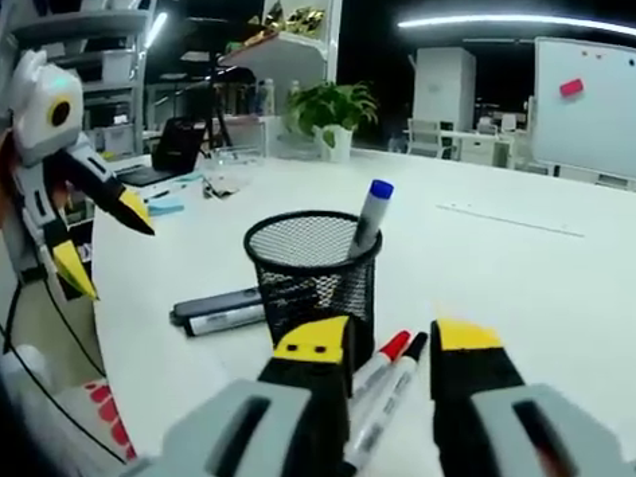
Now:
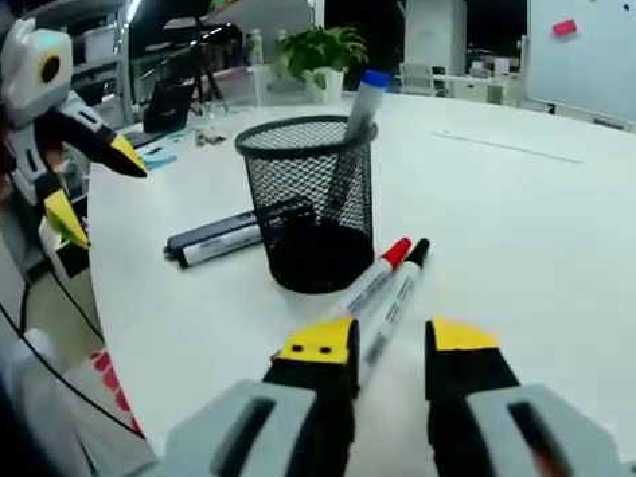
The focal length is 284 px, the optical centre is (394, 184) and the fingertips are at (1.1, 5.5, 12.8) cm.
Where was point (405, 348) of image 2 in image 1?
[400, 435]
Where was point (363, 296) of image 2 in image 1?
[363, 388]
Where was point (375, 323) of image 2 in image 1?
[373, 413]
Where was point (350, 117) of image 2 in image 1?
[357, 223]
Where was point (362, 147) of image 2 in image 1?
[366, 262]
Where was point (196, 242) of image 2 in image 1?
[203, 314]
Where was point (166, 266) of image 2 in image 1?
[171, 331]
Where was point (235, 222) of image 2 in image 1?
[241, 298]
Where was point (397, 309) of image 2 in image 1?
[393, 403]
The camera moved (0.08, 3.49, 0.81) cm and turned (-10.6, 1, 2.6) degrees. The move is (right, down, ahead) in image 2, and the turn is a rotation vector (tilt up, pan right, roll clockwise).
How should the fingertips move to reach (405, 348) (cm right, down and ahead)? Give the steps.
Match in image 1: (400, 435)
Lens distortion: too large to triangulate
Depth: about 13.3 cm
Right of the camera: about 0.6 cm
Down from the camera: about 8.7 cm
From the fingertips = (right, down, depth) - fingertips = (0.6, 8.7, 13.3) - (1.1, 5.5, 12.8) = (-0.5, 3.2, 0.5) cm
Between the fingers? no
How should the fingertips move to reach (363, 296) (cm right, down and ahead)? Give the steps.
Match in image 1: (363, 388)
Lens distortion: too large to triangulate
Depth: about 15.8 cm
Right of the camera: about -1.8 cm
Down from the camera: about 6.6 cm
From the fingertips = (right, down, depth) - fingertips = (-1.8, 6.6, 15.8) - (1.1, 5.5, 12.8) = (-2.9, 1.1, 3.0) cm
Between the fingers? no
